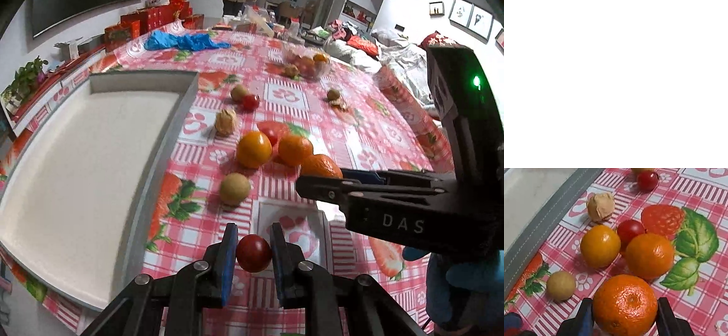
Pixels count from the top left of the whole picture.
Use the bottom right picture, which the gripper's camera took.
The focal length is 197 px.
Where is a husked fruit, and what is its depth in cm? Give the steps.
Pixel: (600, 206)
Opposite edges: (587, 209), (615, 205)
Span in the image = √((615 - 587)² + (209 - 205)²) = 28 px
Physical span ≈ 2.9 cm
Distance from the camera = focal length × physical span / span in the image = 197 × 2.9 / 28 = 20.4 cm
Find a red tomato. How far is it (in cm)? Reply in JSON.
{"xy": [630, 229], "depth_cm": 16.9}
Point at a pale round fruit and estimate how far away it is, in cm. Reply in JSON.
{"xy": [561, 285], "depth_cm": 15.7}
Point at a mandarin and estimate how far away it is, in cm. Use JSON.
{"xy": [625, 307], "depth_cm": 10.1}
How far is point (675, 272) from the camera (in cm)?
15.7
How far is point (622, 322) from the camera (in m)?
0.10
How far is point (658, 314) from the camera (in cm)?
11.0
